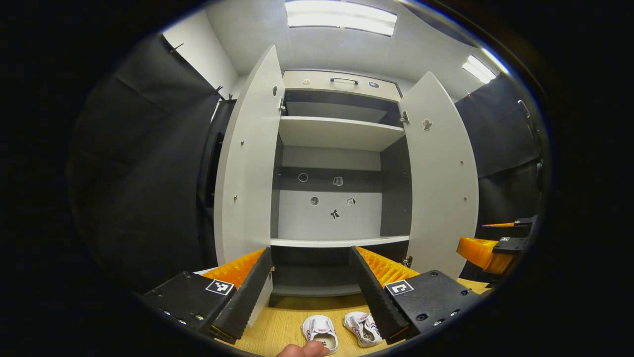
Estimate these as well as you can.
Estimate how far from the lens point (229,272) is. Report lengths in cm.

Maybe 8.7 cm.

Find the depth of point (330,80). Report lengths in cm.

52.2 cm, roughly.

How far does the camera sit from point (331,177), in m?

The depth is 0.693 m.

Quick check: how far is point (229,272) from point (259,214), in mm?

Estimated: 251 mm.

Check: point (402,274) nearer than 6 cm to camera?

no

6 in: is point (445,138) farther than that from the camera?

yes

